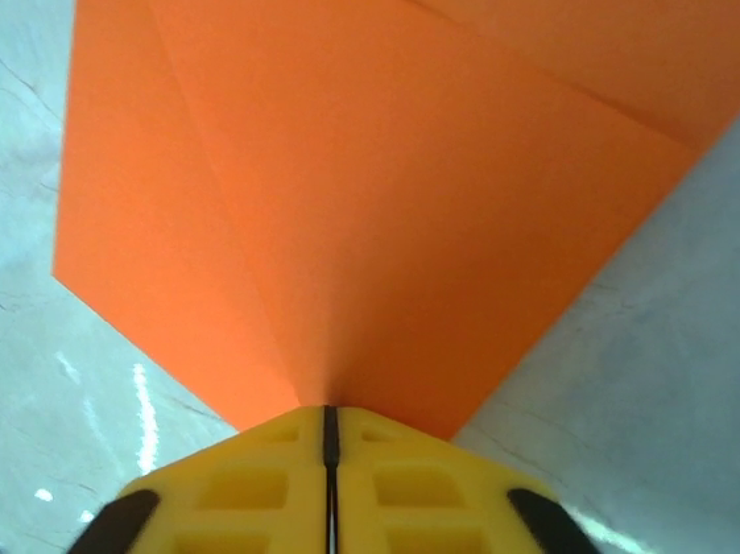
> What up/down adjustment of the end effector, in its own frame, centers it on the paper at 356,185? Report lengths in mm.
up 48
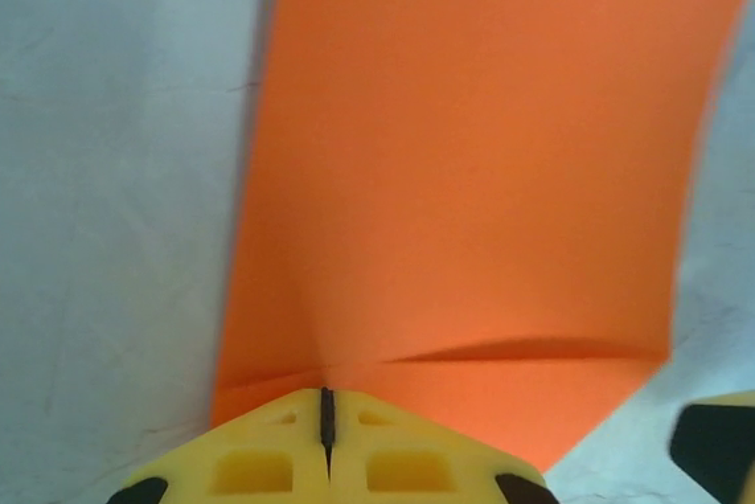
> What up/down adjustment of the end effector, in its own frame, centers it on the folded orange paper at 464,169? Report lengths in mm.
up 38
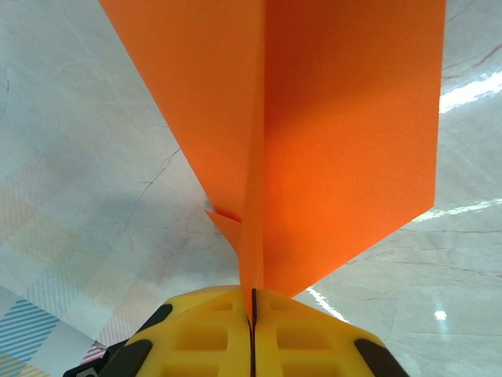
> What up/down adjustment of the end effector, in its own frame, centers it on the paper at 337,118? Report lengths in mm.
up 49
